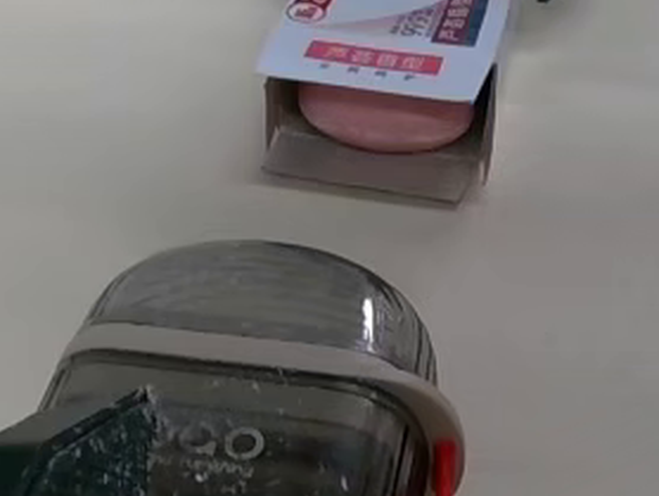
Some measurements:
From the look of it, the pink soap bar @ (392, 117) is 247 millimeters from the camera.
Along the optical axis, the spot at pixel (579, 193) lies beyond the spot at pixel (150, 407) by 146 millimeters.
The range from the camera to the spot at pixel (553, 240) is 233 millimeters.
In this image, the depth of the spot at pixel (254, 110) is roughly 278 millimeters.
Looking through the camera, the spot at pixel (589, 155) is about 260 millimeters away.
